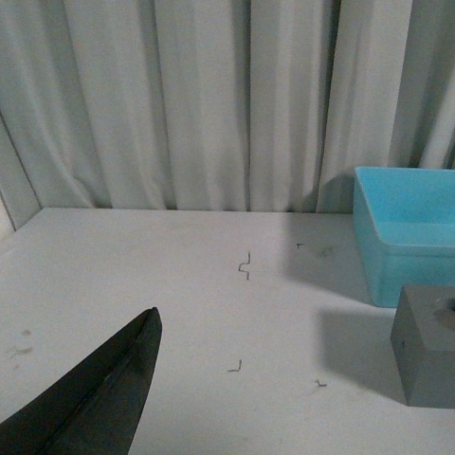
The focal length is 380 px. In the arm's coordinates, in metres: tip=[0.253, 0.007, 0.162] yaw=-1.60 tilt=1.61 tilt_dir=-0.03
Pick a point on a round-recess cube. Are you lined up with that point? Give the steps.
Round-recess cube: pixel (444, 346)
Where the gripper would land if it went straight down: below the picture
Gap right in the picture ≈ 0.143 m
Gap up in the picture ≈ 0.160 m
Picture right, in the arm's axes = (cos(yaw), sin(yaw)) = (cos(-1.60), sin(-1.60)) = (-0.029, -1.000)
Picture up, in the arm's axes = (-sin(yaw), cos(yaw)) = (1.000, -0.029)
Move = gap right * picture right + gap up * picture up = 0.143 * (-0.029, -1.000) + 0.160 * (1.000, -0.029) = (0.156, -0.148) m
Target = tip + move = (0.253, 0.007) + (0.156, -0.148) = (0.409, -0.141) m
Length of the move = sqrt(0.156^2 + (-0.148)^2) = 0.215 m
Lined up (within 0.02 m)? 0.215 >= 0.02, so no
